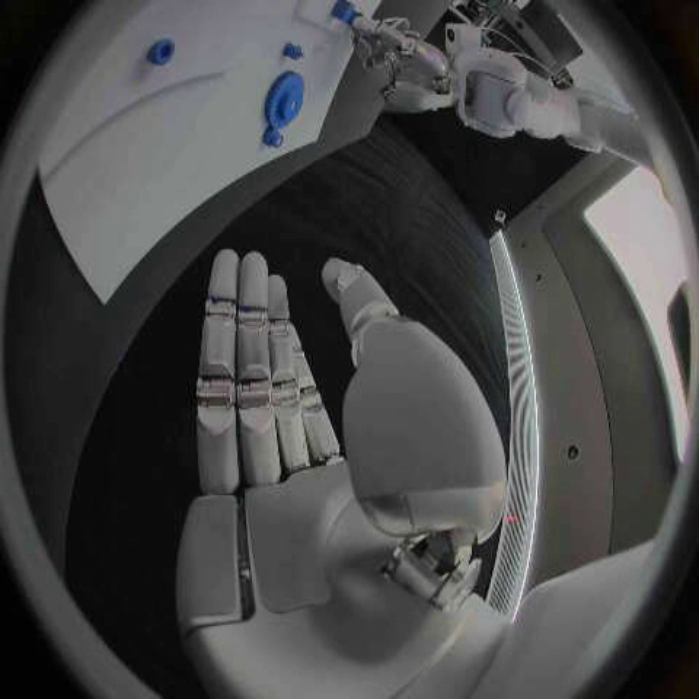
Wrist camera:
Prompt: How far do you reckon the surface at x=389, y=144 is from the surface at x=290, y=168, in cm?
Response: 197 cm

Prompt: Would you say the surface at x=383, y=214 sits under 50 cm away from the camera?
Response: No

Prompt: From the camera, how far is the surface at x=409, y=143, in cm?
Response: 189 cm

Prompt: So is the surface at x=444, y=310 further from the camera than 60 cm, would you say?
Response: Yes

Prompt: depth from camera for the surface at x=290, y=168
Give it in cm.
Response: 30 cm

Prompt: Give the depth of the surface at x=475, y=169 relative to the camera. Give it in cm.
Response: 175 cm

